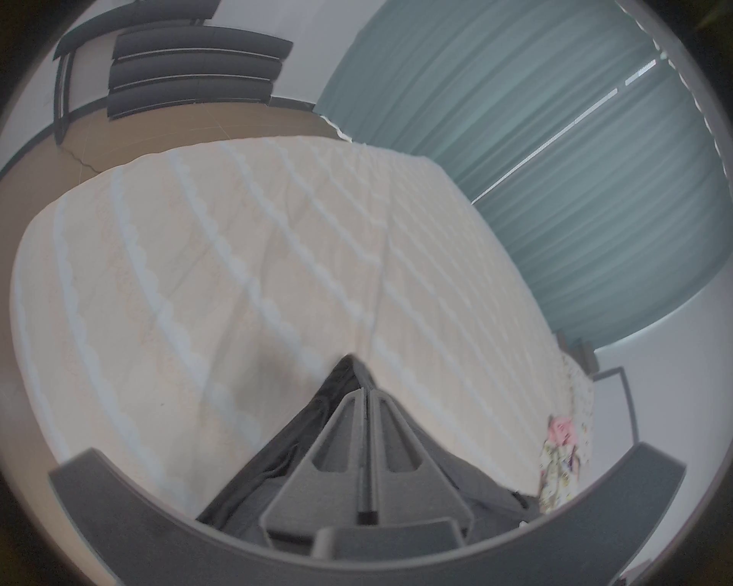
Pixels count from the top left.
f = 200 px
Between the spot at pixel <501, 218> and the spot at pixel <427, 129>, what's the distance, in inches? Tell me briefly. 32.9 in
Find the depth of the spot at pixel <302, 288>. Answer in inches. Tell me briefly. The camera is 7.9 in from the spot at pixel <302, 288>.
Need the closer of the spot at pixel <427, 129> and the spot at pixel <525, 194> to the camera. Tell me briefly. The spot at pixel <525, 194> is in front.
